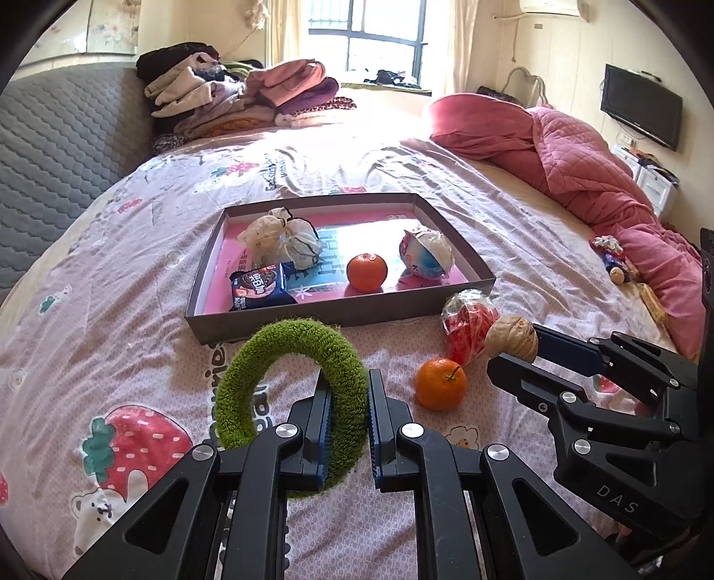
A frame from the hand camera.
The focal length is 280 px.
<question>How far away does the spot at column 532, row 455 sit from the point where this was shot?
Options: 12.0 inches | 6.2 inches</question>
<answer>6.2 inches</answer>
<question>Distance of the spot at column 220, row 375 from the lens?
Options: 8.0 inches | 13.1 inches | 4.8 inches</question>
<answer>8.0 inches</answer>
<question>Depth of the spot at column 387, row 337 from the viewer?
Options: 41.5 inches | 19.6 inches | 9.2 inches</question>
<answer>9.2 inches</answer>
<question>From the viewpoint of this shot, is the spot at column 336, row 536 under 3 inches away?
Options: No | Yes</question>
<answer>No</answer>
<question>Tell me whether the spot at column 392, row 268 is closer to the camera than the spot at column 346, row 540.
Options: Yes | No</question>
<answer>No</answer>
